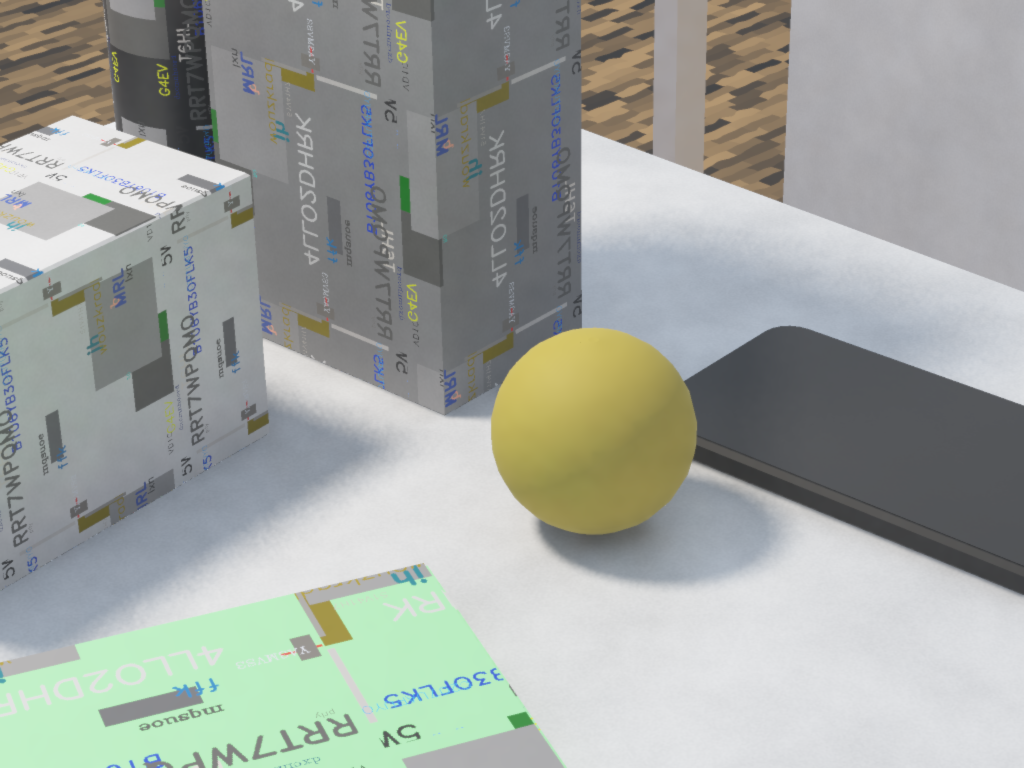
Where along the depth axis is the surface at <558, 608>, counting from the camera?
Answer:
I'd estimate 23.7 inches.
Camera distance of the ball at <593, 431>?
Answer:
Approximately 23.6 inches.
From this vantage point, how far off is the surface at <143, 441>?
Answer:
I'd say 25.2 inches.
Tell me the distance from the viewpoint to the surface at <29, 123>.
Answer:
130.1 inches or so.
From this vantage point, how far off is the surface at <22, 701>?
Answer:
Approximately 21.6 inches.
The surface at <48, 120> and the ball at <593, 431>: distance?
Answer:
Around 111.0 inches, point to point.
